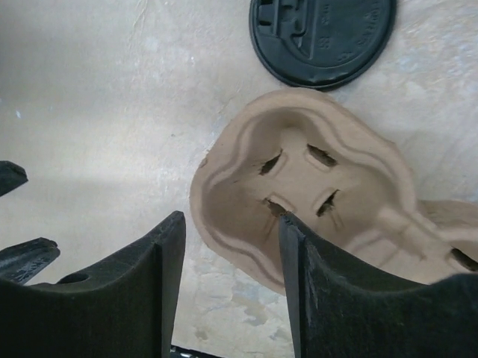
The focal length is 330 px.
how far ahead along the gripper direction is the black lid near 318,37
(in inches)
~4.3 in
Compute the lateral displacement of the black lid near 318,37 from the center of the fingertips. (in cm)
5.2 cm right
